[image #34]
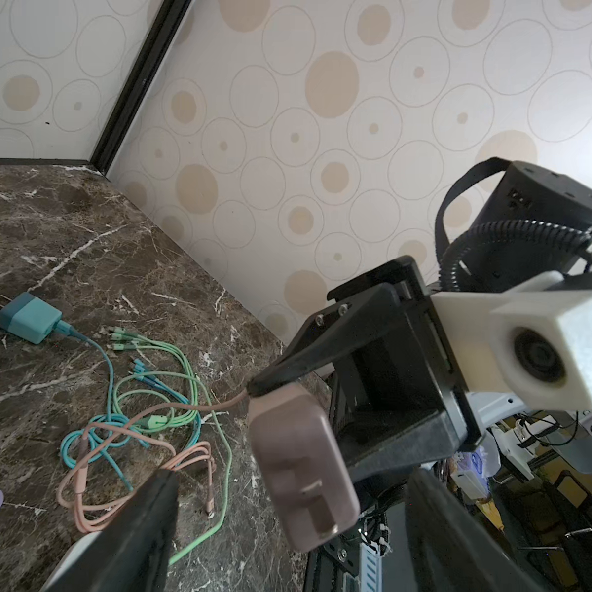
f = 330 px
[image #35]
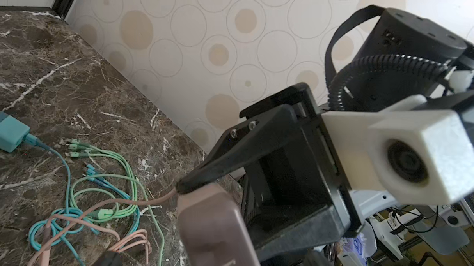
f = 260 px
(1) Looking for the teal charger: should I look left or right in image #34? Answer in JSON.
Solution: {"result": "left"}
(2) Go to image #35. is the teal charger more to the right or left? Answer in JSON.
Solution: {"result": "left"}
